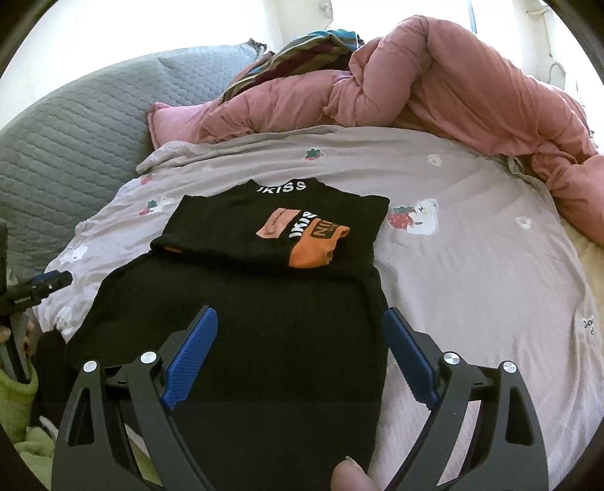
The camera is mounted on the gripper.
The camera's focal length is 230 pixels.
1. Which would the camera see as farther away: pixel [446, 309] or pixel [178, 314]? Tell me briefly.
Of pixel [446, 309] and pixel [178, 314], the one sitting further away is pixel [178, 314].
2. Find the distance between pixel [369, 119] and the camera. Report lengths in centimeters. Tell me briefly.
Measured from the camera, pixel [369, 119] is 51.2 centimetres away.
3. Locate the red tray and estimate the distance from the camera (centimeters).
I can't answer that: there isn't a red tray in the photo.
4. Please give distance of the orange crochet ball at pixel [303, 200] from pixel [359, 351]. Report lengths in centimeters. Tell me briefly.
I can't answer that: there isn't an orange crochet ball in the photo.
